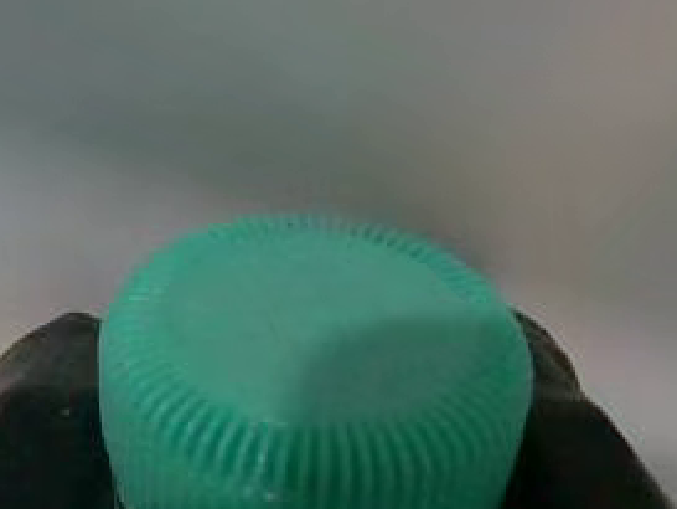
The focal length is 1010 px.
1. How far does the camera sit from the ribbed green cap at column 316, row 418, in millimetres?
64 mm
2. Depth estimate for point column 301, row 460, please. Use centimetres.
6.3 cm
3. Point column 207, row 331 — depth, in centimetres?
6.9 cm
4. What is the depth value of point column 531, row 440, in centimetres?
6.9 cm
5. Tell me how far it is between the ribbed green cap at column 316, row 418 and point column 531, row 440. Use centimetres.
1.5 cm
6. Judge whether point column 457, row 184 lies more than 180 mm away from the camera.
nope
